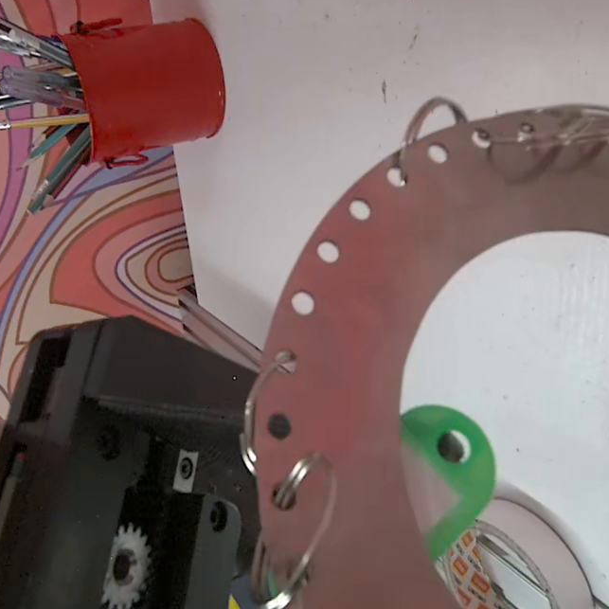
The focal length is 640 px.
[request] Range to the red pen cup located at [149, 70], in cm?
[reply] 48.7cm or so.
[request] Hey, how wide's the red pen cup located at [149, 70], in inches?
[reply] 4.4in
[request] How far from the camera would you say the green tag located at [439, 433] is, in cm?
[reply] The camera is 13.1cm from the green tag located at [439, 433].
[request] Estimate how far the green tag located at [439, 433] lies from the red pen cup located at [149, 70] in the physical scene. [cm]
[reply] About 43.1cm, straight-line.
